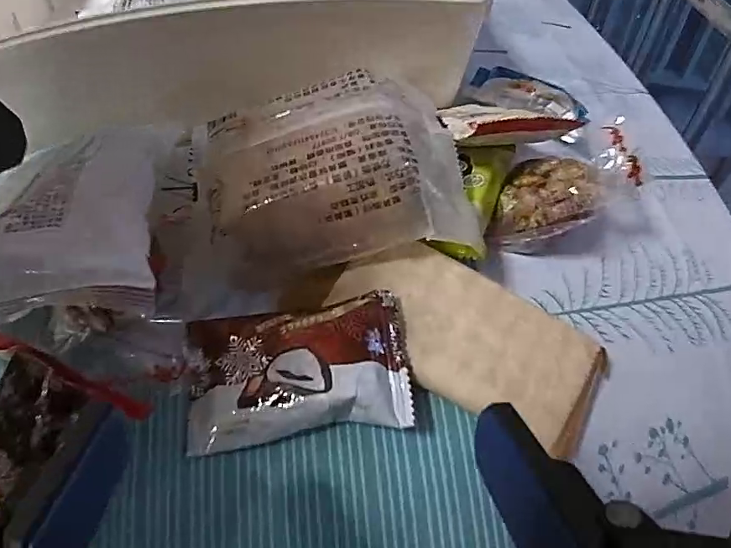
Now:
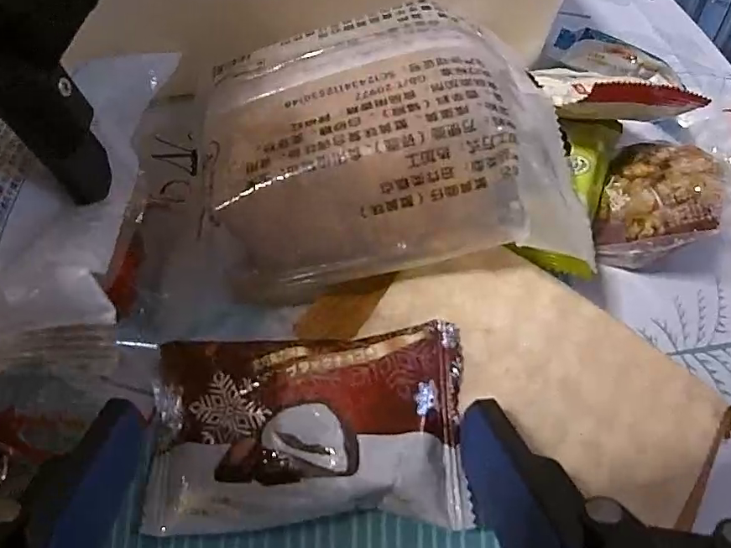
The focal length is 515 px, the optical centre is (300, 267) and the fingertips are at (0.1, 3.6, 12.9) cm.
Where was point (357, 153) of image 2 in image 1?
[314, 185]
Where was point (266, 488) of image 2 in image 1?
[272, 409]
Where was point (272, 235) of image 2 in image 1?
[261, 240]
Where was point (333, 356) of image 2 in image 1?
[309, 318]
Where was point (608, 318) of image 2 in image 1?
[500, 288]
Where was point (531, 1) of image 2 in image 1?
[445, 59]
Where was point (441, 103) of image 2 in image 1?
[368, 149]
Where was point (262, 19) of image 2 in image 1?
[240, 85]
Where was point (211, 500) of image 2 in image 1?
[236, 422]
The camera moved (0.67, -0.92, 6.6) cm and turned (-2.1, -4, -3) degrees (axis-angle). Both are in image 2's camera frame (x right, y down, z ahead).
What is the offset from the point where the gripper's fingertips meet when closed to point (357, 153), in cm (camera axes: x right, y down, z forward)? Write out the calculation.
Same point in image 1: (314, 185)
Lens distortion: too large to triangulate
Estimated depth ≈ 11.8 cm
Right of the camera = (x − centre x) × depth / focal length = (357 − 300) × 11.8 / 515 = 1.3 cm
Down from the camera = (y − centre y) × depth / focal length = (153 − 267) × 11.8 / 515 = -2.6 cm
From the fingertips = (right, down, depth) − fingertips = (1.3, -2.6, 11.8) − (0.1, 3.6, 12.9) = (1.2, -6.2, -1.1) cm
Is that point where the fingertips would close? no
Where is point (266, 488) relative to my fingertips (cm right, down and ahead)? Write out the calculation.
Same point in image 1: (272, 409)
Lens distortion: too large to triangulate
Estimated depth ≈ 11.2 cm
Right of the camera ≈ -0.8 cm
Down from the camera ≈ 5.2 cm
From the fingertips = (right, down, depth) − fingertips = (-0.8, 5.2, 11.2) − (0.1, 3.6, 12.9) = (-0.9, 1.6, -1.7) cm
Is that point where the fingertips would close? maybe
